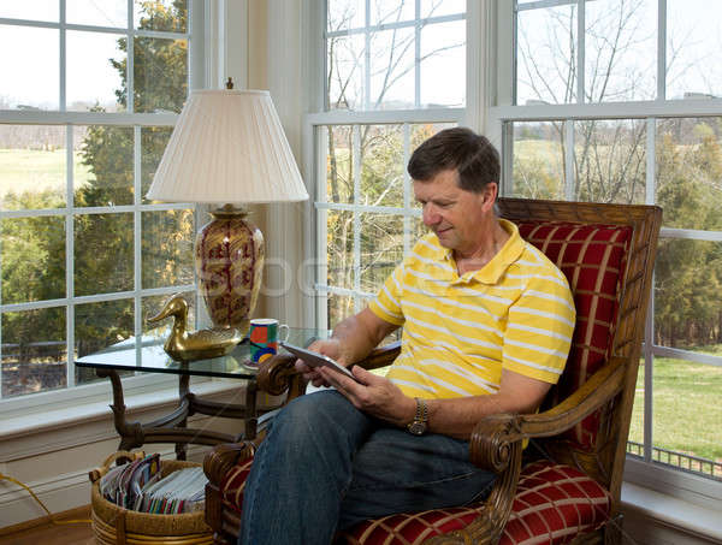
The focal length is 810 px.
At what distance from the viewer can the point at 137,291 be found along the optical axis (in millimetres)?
3223

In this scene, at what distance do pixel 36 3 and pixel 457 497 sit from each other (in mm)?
2300

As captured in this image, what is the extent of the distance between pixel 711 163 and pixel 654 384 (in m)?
0.64

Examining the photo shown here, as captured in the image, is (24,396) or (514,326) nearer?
(514,326)

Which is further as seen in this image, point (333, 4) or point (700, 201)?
point (333, 4)

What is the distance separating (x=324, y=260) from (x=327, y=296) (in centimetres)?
15

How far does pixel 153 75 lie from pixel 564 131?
167cm

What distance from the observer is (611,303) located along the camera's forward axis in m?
2.03

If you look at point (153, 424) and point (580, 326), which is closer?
point (580, 326)

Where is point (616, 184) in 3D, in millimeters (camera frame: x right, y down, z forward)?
(734, -252, 2312)

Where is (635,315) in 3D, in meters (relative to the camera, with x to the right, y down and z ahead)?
(0.68, 0.11, 2.00)

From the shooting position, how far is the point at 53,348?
301cm

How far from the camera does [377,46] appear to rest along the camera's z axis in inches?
120

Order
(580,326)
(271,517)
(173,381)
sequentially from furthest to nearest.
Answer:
(173,381) → (580,326) → (271,517)

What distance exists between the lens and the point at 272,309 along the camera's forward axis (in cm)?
346

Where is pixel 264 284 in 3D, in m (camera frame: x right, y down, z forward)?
(-0.42, 0.05, 3.47)

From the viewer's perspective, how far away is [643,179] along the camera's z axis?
7.39 ft

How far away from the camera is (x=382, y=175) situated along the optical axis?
3057 mm

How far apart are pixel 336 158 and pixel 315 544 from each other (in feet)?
6.36

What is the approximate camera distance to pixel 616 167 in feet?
7.57

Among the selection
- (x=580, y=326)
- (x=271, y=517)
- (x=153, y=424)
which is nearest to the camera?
(x=271, y=517)

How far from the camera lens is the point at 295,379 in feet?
7.17

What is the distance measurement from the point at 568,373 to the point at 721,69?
2.87ft
